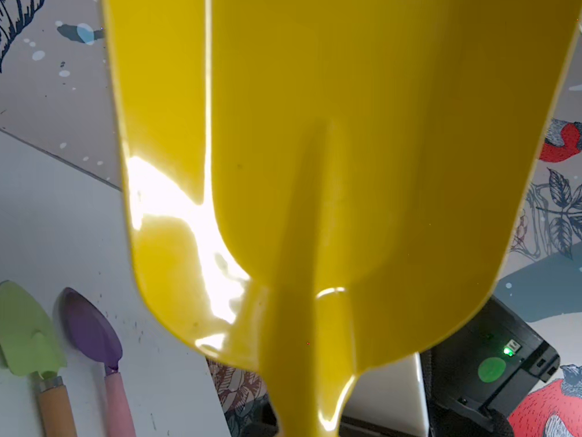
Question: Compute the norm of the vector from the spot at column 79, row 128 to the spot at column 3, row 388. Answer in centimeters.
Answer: 38.0 cm.

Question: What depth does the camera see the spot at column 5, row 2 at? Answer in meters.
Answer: 0.430 m.

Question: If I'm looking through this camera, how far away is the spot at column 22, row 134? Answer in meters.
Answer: 0.560 m.

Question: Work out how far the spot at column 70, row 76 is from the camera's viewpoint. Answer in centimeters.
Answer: 53.7 cm.

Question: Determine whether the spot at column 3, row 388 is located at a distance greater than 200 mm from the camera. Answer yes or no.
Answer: Yes.

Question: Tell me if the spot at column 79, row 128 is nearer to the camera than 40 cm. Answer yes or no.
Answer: No.

